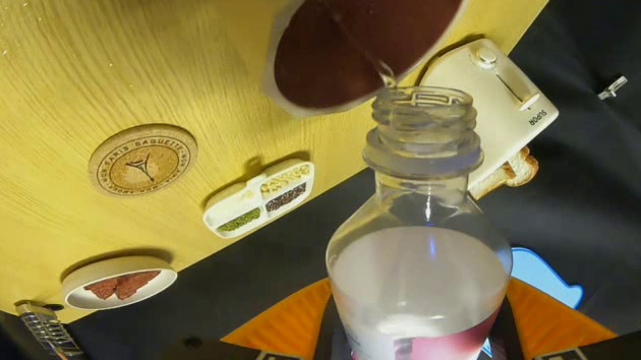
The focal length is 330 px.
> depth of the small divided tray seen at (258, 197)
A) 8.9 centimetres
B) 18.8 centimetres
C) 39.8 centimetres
C
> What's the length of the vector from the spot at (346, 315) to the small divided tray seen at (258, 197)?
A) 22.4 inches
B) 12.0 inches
B
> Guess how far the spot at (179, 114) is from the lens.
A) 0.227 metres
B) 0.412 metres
A
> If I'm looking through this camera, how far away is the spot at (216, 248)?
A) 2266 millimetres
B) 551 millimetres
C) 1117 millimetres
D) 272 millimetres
B
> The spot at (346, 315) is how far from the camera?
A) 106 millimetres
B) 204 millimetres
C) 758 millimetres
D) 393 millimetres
A
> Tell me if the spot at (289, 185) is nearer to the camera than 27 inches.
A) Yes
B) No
A
